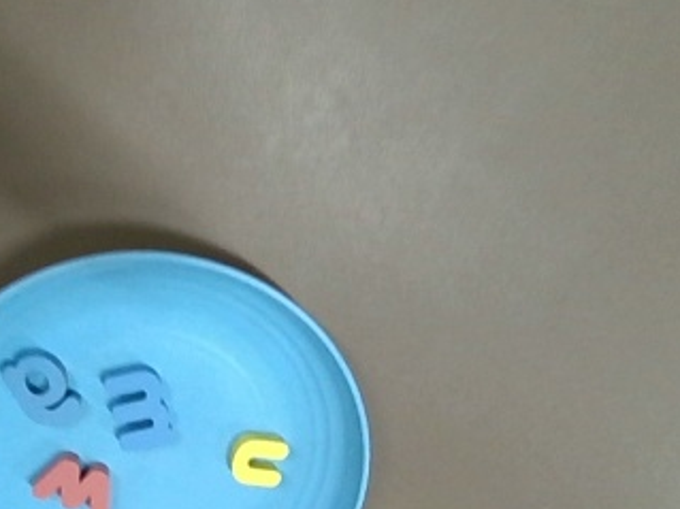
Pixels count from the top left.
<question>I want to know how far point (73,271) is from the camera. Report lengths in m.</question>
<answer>Approx. 0.314 meters</answer>
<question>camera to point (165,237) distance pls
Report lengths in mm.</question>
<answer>Approx. 334 millimeters</answer>
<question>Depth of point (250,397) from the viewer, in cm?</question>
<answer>Approx. 35.5 centimeters</answer>
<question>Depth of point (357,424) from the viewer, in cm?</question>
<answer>Approx. 35.2 centimeters</answer>
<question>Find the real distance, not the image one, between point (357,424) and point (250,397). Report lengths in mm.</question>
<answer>Approx. 47 millimeters</answer>
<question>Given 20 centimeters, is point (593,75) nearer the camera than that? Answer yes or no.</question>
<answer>No</answer>
